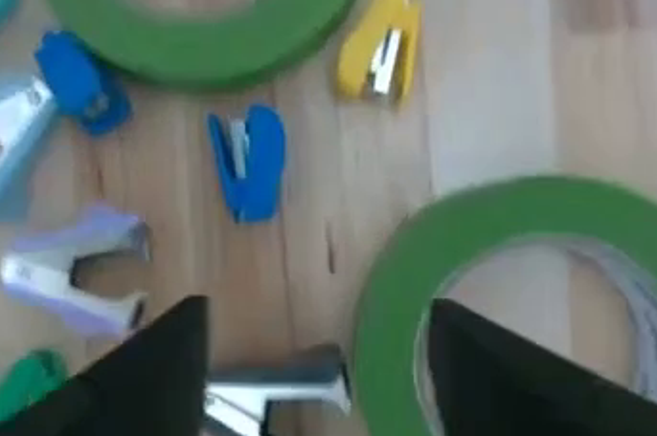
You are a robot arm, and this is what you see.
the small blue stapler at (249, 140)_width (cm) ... 2
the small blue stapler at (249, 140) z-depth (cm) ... 21
